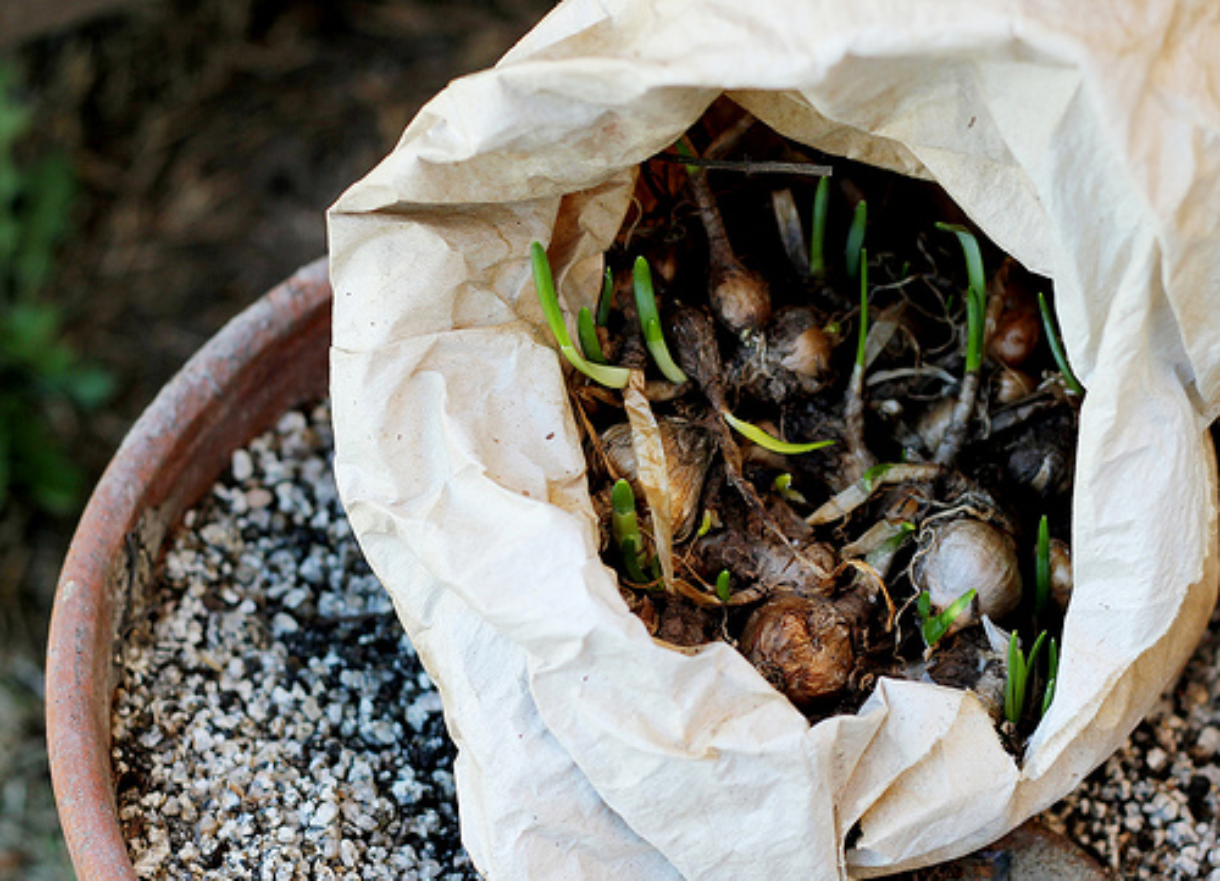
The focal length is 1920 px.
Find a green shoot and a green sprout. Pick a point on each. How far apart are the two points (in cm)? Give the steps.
Green shoot: at (972, 296), depth: about 47.9 cm
Green sprout: at (562, 330), depth: about 46.7 cm
Offset across the image: about 10.2 cm
Depth offset = 47.9 - 46.7 = 1.2 cm
Straight-line distance = sqrt(offset across the image^2 + depth offset^2) = sqrt(10.2^2 + 1.2^2) = 10.3 cm
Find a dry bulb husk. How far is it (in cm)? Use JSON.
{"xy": [969, 569], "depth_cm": 47.5}
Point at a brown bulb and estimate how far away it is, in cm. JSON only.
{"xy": [801, 647], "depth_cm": 46.2}
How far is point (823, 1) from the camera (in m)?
0.408
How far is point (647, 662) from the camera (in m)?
0.421
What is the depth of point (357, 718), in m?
0.519
